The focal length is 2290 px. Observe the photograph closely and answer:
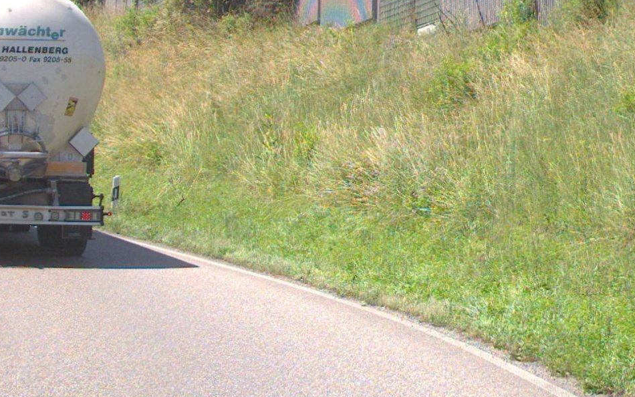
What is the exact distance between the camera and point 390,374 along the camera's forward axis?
1558 cm

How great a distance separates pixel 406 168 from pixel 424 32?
599 inches

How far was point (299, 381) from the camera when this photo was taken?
49.3 feet

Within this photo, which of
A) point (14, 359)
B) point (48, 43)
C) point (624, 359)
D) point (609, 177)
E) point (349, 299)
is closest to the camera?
point (624, 359)

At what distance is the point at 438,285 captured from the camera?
23.7m

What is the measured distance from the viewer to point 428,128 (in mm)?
33854

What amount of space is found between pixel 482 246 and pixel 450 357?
35.6 feet

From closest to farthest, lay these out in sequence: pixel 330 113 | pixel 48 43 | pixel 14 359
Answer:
pixel 14 359
pixel 48 43
pixel 330 113

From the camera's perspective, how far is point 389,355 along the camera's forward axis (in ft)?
55.6

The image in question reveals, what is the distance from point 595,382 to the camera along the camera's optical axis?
49.0 feet

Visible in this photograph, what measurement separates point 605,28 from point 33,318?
58.2ft

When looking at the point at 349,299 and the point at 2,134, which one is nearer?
the point at 349,299

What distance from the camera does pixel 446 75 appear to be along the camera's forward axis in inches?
1637

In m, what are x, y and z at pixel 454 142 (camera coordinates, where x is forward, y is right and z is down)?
(32.60, 1.94, -0.79)

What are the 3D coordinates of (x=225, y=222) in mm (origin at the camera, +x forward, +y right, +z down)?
(37074, -1482, 390)

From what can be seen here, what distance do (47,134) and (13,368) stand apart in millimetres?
14133

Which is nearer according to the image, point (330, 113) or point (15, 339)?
point (15, 339)

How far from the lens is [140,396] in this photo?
14.0m

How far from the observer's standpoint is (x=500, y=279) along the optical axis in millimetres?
23664

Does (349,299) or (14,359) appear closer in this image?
(14,359)

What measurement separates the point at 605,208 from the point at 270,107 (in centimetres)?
2465

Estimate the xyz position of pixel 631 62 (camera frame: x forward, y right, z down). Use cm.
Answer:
(3095, 427, -184)

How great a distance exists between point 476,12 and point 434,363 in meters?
30.4
